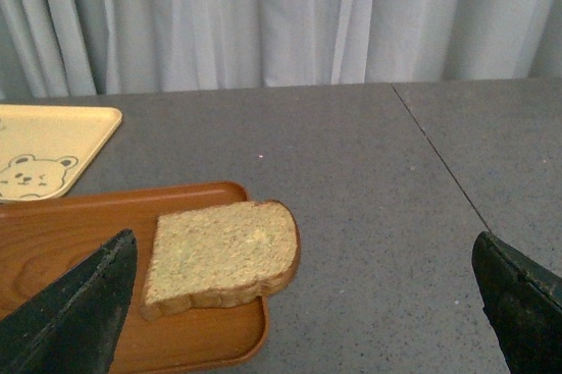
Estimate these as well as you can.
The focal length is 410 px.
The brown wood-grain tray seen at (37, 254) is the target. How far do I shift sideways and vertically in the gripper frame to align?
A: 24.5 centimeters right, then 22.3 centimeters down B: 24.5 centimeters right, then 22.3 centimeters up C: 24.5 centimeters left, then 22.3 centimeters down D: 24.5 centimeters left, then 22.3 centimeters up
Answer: C: 24.5 centimeters left, then 22.3 centimeters down
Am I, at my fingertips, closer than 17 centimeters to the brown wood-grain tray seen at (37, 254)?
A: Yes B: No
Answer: B: No
